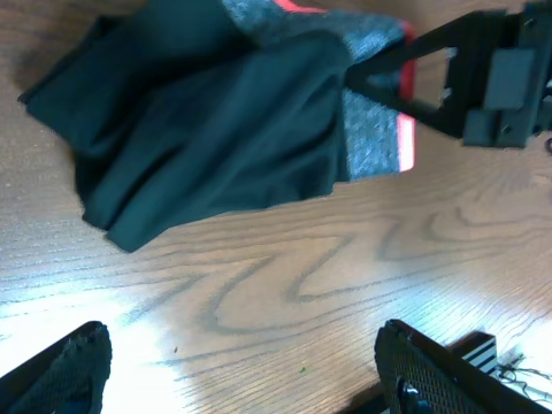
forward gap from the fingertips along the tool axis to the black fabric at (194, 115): 0.170 metres
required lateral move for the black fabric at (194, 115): Left
